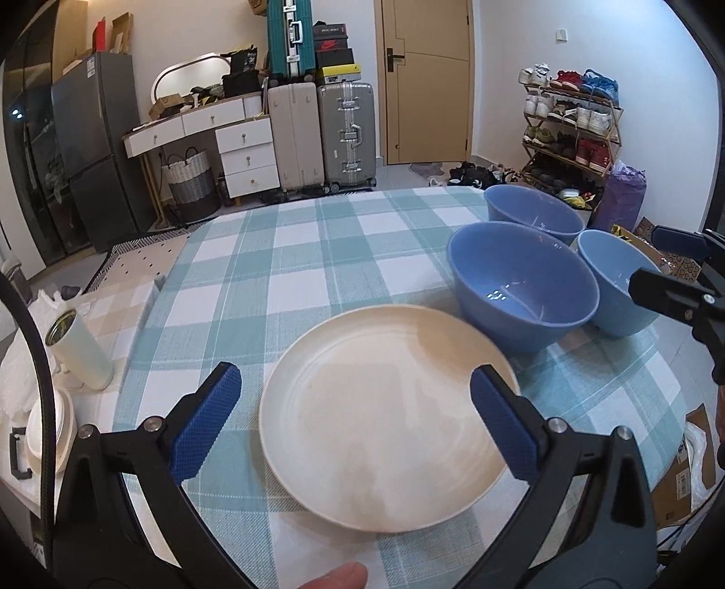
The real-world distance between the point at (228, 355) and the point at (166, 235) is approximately 2.13 m.
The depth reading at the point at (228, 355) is 0.33 m.
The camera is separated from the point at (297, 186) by 2.11 m.
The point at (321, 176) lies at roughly 2.11 m from the camera.
